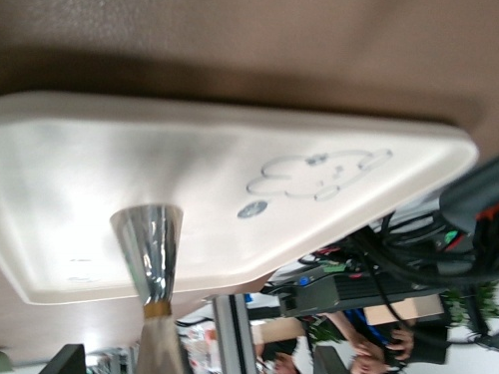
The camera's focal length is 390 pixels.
### How long is a straight line from the fingertips to the tray at column 21, row 187 in inches? Roughly is fine. Format: JSON
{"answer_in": 4}

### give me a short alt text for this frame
Wrist-camera view of a shiny metal-ended tool over a white tray with a cartoon drawing.

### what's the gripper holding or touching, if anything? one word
Brush

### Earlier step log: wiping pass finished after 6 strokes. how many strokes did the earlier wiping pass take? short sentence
The wiping pass took 6 strokes.

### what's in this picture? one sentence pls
A white tray with a faint cartoon drawing on it sits on a brown surface, with a shiny metal-and-wood tool in front of it and cables, equipment and people in the background.

